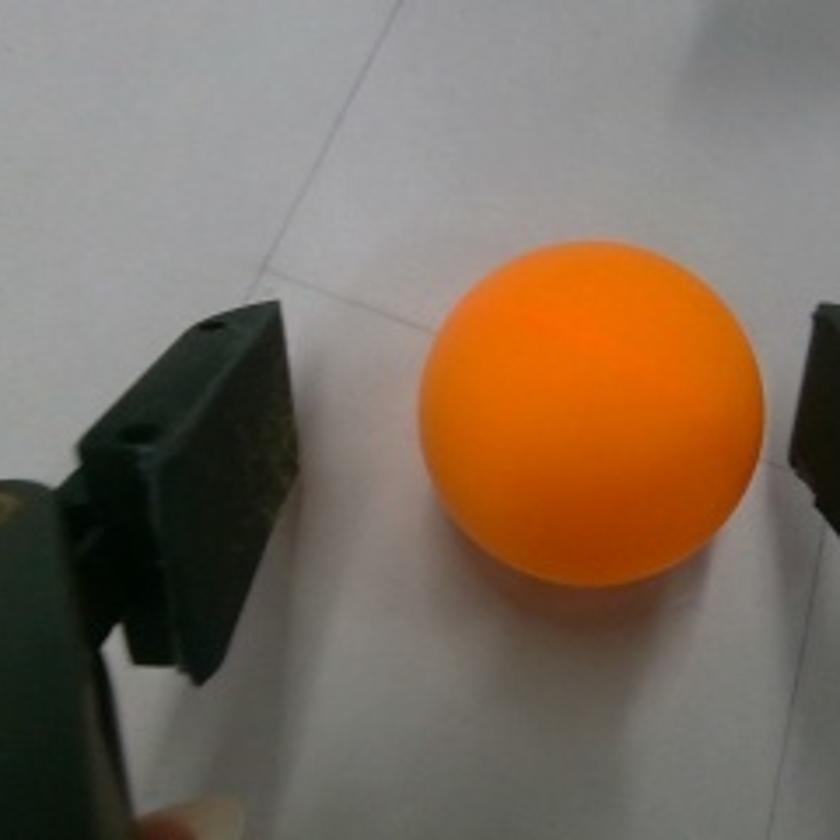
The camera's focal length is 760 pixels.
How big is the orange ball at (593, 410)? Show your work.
Real size ≈ 3.8 cm
Edges: (593, 243), (593, 586)
Size in pixels = 586 - 243 = 343 px
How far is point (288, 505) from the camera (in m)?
0.103
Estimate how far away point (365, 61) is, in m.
0.128
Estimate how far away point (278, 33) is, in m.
0.127
